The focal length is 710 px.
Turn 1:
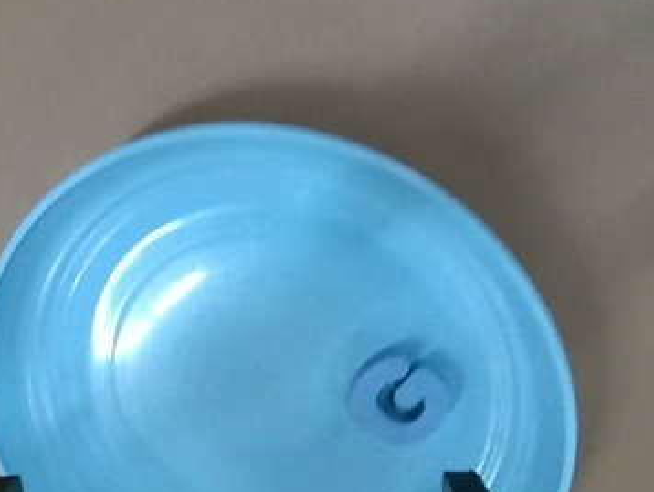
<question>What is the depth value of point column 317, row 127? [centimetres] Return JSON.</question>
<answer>{"estimate_cm": 22.5}</answer>
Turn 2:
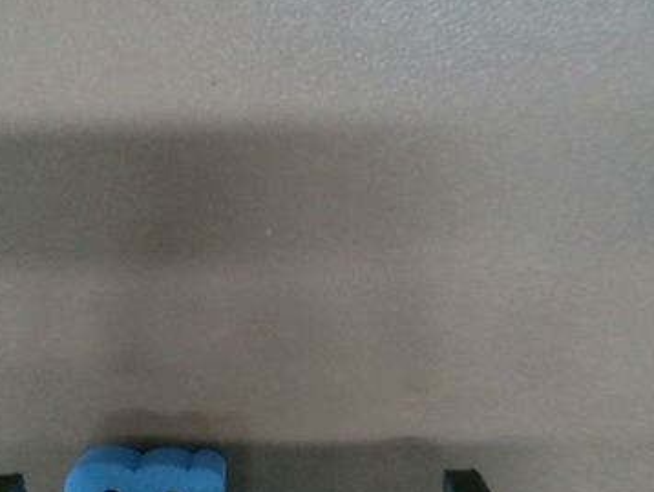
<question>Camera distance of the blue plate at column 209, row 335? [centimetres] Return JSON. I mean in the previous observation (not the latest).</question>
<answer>{"estimate_cm": 24.9}</answer>
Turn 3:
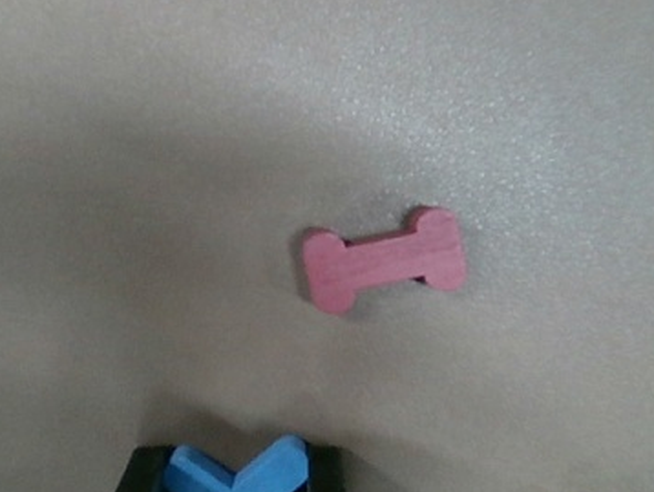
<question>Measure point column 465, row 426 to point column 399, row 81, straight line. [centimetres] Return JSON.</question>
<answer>{"estimate_cm": 7.6}</answer>
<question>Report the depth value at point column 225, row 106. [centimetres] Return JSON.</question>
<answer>{"estimate_cm": 14.5}</answer>
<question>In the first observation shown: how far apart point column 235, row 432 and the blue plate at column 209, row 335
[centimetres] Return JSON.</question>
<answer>{"estimate_cm": 3.9}</answer>
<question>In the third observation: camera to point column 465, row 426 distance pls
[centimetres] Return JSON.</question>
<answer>{"estimate_cm": 15.7}</answer>
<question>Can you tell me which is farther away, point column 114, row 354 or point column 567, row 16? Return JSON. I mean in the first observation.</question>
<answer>{"estimate": "point column 114, row 354"}</answer>
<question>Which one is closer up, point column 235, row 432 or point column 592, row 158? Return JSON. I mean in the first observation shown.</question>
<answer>{"estimate": "point column 592, row 158"}</answer>
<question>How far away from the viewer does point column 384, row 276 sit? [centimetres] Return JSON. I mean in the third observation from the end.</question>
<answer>{"estimate_cm": 23.3}</answer>
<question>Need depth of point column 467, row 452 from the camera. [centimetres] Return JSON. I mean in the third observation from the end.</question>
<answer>{"estimate_cm": 24.7}</answer>
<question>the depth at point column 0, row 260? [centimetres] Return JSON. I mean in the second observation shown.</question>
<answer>{"estimate_cm": 15.3}</answer>
